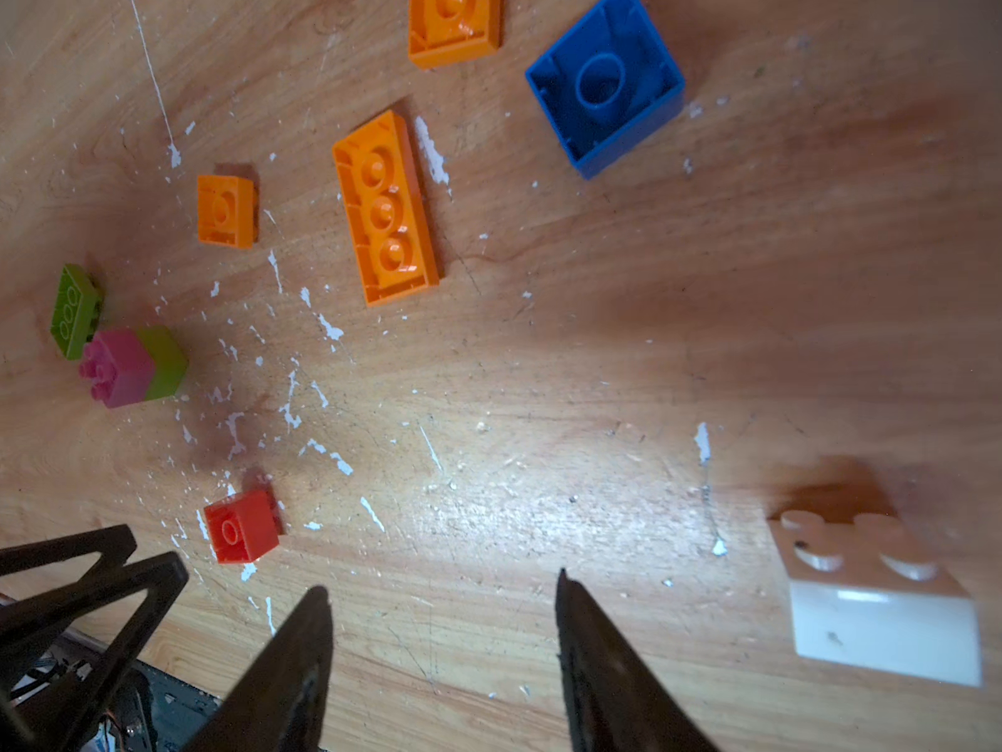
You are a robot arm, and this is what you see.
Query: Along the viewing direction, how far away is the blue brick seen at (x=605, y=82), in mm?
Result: about 123 millimetres
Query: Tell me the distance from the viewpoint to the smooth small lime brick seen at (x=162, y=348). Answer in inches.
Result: about 10.5 inches
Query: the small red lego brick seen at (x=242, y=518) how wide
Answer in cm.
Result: about 3.8 centimetres
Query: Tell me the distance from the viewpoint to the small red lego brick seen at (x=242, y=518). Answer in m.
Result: about 0.230 metres
